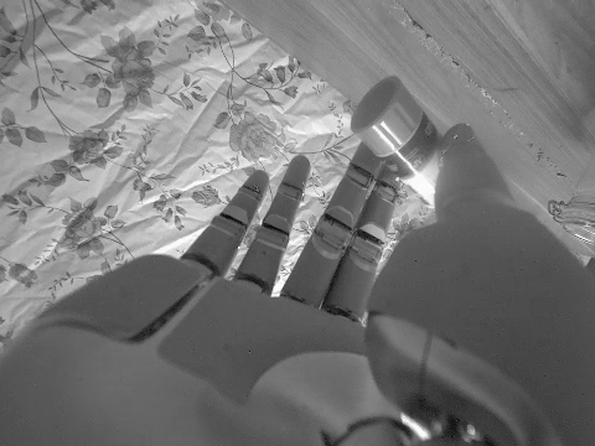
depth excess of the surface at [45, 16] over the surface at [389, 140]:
286 millimeters
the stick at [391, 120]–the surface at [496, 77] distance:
239 millimeters
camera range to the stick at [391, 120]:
109 millimeters
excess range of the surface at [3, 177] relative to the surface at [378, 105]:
320 millimeters
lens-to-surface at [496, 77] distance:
262 millimeters
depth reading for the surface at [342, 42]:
354 millimeters
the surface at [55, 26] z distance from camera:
401 millimeters
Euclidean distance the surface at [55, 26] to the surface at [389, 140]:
507 millimeters
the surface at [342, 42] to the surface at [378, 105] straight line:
295 millimeters
